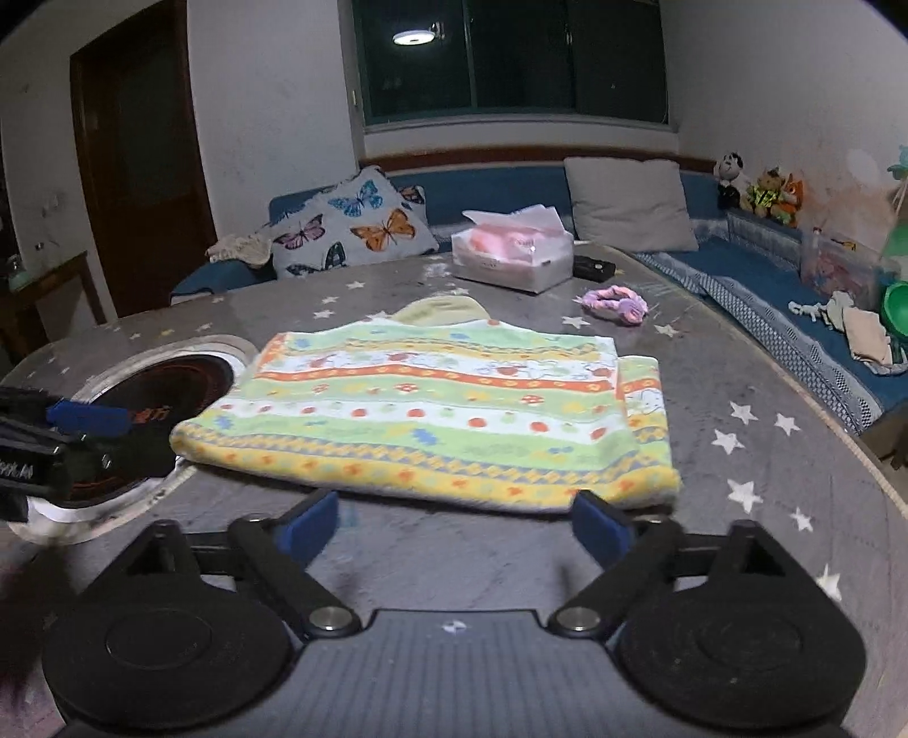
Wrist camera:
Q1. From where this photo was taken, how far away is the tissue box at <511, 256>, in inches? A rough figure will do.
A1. Somewhere near 18 in.

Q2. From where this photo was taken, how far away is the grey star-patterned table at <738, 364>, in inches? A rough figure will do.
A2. Somewhere near 12 in.

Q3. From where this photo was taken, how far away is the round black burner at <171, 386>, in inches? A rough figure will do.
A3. Somewhere near 14 in.

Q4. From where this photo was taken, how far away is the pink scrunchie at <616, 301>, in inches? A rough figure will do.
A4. Somewhere near 15 in.

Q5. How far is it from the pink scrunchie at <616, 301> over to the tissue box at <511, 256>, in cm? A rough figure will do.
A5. That's roughly 13 cm.

